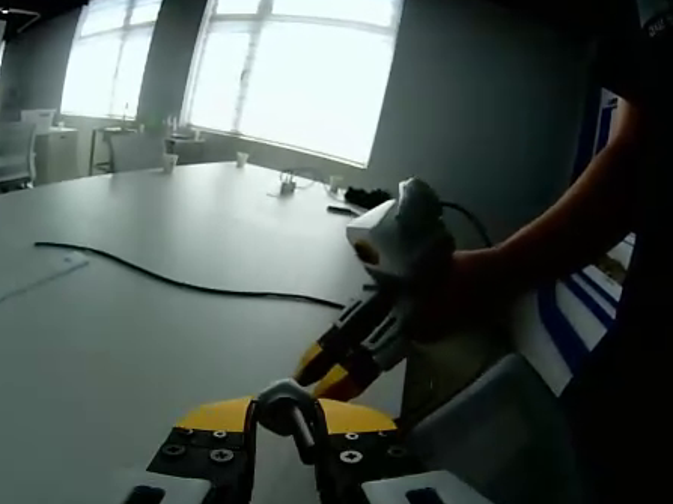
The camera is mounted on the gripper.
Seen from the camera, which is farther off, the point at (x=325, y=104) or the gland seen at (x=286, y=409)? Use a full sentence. Of the point at (x=325, y=104) and the gland seen at (x=286, y=409), the more remote from the camera is the point at (x=325, y=104).
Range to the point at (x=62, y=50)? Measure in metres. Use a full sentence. From where the picture was taken, the point at (x=62, y=50) is about 2.62 m away.
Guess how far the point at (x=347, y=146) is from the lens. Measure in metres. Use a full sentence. The range from the camera to the point at (x=347, y=146) is 2.33 m.
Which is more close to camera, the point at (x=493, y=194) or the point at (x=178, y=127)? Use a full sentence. Between the point at (x=493, y=194) and the point at (x=178, y=127), the one closer to the camera is the point at (x=493, y=194).
